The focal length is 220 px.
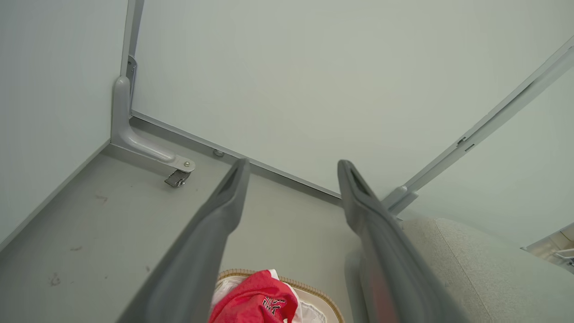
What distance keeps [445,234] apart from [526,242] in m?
1.17

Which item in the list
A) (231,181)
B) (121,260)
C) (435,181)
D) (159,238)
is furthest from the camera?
(435,181)

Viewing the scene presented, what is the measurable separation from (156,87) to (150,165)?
9.00 inches

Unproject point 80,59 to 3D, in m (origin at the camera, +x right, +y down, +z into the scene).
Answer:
(-0.328, -0.146, 0.325)

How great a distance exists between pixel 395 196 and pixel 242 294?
71.2 centimetres

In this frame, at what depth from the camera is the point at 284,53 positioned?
54.9cm

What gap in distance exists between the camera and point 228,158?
2.695 ft

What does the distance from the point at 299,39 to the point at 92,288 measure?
68.3 cm

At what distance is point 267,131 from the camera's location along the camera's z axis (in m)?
0.69

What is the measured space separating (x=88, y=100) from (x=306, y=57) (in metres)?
0.47

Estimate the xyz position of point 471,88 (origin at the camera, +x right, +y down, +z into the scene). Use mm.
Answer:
(526, -185, 612)

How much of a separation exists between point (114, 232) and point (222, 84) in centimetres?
44.2

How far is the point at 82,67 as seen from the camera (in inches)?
13.26

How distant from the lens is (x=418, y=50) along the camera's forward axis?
54.4 centimetres

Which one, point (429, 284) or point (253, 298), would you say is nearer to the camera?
point (429, 284)

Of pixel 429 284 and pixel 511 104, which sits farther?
pixel 511 104

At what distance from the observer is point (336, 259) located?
2.409 ft

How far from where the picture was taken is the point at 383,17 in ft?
1.63

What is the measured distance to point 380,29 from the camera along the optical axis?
514 mm

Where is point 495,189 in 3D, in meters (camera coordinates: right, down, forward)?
(0.859, 0.158, 0.874)

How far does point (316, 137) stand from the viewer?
709mm

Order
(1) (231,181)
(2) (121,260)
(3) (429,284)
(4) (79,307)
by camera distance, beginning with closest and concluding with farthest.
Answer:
(3) (429,284)
(1) (231,181)
(4) (79,307)
(2) (121,260)

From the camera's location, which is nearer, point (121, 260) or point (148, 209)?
point (121, 260)
